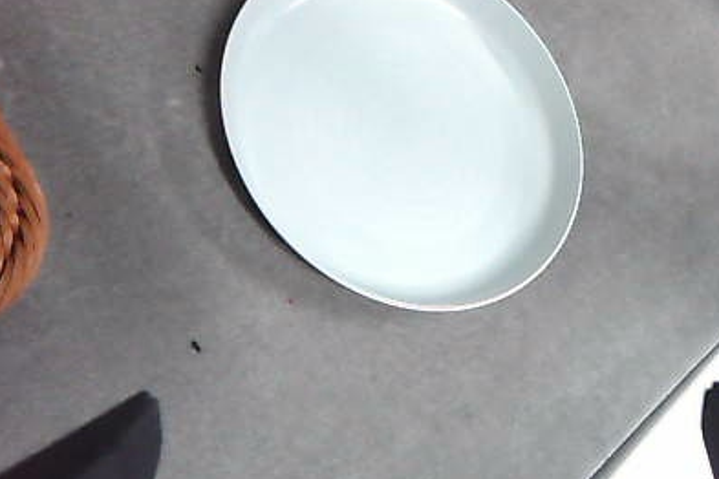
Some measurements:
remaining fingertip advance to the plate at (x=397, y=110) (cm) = 29.4
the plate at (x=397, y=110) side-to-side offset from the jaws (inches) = left by 0.8
